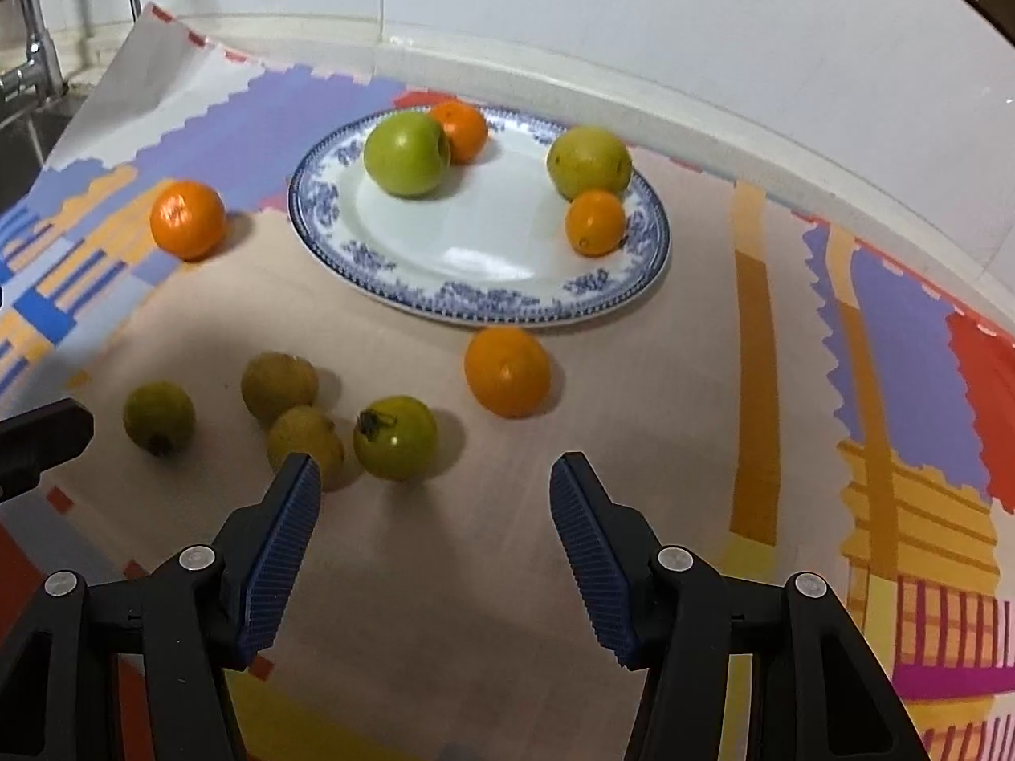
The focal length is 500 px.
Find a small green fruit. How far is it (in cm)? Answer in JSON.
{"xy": [159, 416], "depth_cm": 15.0}
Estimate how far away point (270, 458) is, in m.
0.15
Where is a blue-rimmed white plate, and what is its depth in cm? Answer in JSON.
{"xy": [507, 290], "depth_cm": 21.9}
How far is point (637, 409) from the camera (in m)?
0.19
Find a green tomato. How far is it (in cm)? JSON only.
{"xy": [395, 437], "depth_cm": 14.9}
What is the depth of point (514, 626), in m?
0.13
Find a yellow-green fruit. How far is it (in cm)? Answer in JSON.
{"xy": [589, 164], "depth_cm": 25.1}
